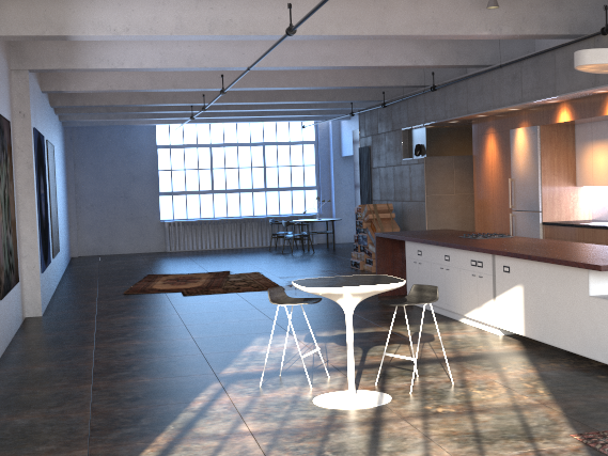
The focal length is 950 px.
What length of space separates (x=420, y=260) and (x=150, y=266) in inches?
413

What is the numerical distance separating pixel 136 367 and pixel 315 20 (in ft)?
15.1

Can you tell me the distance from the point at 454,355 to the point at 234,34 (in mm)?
4508

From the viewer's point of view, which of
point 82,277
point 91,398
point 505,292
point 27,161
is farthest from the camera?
point 82,277

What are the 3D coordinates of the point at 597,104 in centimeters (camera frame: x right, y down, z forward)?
(373, -157, 1193)

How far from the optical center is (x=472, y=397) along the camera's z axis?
7.35 metres

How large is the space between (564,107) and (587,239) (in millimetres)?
1860

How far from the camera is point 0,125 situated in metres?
11.4

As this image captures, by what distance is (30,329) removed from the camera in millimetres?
12221

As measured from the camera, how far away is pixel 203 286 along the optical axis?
53.9 ft

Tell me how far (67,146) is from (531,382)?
20.2m

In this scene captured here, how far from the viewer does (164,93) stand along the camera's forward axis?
19.3 m

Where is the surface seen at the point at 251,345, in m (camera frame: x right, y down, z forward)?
(-0.56, 1.27, 10.25)

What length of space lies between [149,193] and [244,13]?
16.1m

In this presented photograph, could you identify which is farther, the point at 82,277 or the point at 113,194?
the point at 113,194

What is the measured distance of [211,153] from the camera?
2702cm

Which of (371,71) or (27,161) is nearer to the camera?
(27,161)

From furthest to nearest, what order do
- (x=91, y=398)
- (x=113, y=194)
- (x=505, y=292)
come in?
1. (x=113, y=194)
2. (x=505, y=292)
3. (x=91, y=398)

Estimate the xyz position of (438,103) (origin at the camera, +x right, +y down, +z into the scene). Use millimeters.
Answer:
(2308, -2143, 16197)

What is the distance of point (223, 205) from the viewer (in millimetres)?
27162

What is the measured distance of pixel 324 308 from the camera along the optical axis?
13106 mm

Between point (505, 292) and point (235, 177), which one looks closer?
point (505, 292)

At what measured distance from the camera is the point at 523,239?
1122cm
